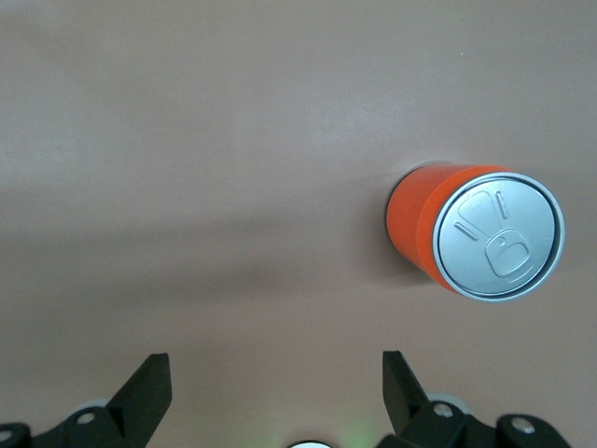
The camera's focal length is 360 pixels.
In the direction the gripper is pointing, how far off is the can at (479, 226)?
about 28.2 centimetres

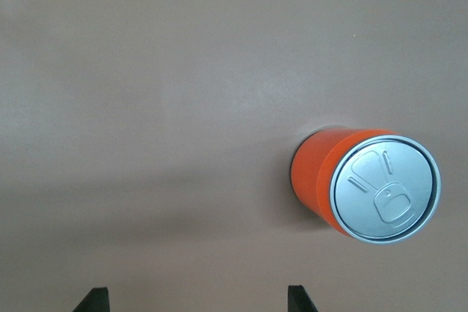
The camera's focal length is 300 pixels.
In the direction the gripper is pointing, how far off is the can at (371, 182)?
about 28.2 centimetres

